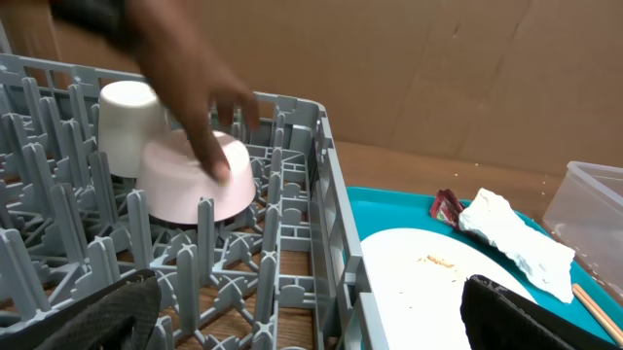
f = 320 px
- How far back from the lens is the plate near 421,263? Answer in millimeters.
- 331mm.
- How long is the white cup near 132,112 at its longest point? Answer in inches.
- 4.1in.
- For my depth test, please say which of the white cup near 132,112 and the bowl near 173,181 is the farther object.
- The white cup.
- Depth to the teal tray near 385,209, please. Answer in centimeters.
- 44.2cm.
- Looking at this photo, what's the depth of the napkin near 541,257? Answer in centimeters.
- 36.1cm.
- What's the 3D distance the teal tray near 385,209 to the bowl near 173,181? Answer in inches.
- 11.1in.
